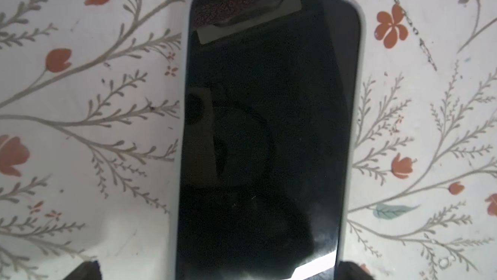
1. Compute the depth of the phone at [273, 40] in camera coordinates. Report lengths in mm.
99 mm.
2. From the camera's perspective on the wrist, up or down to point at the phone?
Up.
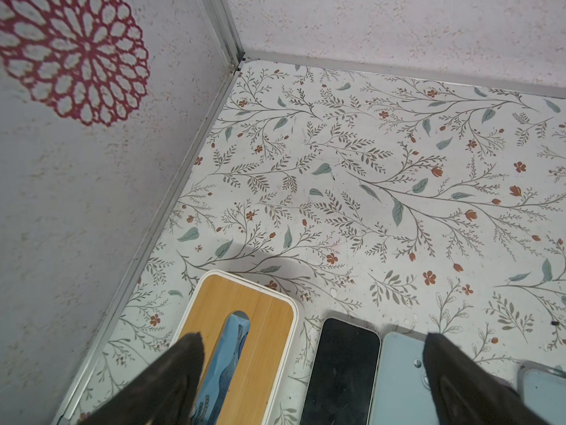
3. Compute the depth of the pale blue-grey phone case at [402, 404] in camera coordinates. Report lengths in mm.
257 mm.
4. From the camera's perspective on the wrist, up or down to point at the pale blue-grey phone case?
Down.
